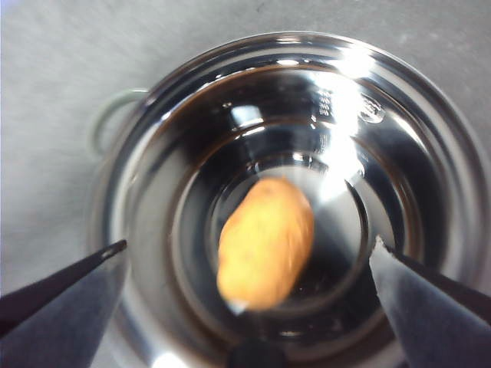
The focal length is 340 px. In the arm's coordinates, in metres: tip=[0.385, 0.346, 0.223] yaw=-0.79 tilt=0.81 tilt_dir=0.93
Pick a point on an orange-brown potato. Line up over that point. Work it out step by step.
Orange-brown potato: pixel (265, 241)
Where the gripper would land: (272, 285)
Error right in the image: about -0.004 m
Error up in the image: about 0.028 m
Image right, in the arm's axes = (cos(yaw), sin(yaw)) = (cos(-0.79), sin(-0.79)) = (0.704, -0.710)
Image up, in the arm's axes = (-sin(yaw), cos(yaw)) = (0.710, 0.704)
Move = error right * image right + error up * image up = -0.004 * (0.704, -0.710) + 0.028 * (0.710, 0.704) = (0.017, 0.023) m
Goal = tip + move = (0.385, 0.346) + (0.017, 0.023) = (0.402, 0.369) m
Length of the move = sqrt(0.017^2 + 0.023^2) = 0.029 m
Lined up before the move (within 0.02 m)? 0.029 >= 0.02, so no
